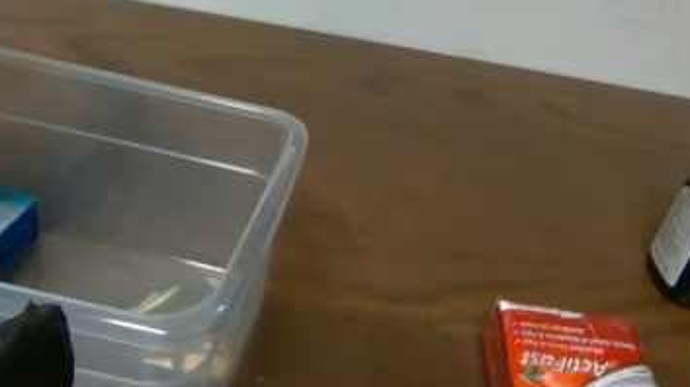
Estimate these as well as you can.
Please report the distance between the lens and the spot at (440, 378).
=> 12.0 inches
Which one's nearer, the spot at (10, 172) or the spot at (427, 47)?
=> The spot at (10, 172)
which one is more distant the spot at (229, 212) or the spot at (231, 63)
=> The spot at (231, 63)
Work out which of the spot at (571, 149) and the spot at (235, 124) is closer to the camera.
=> The spot at (235, 124)
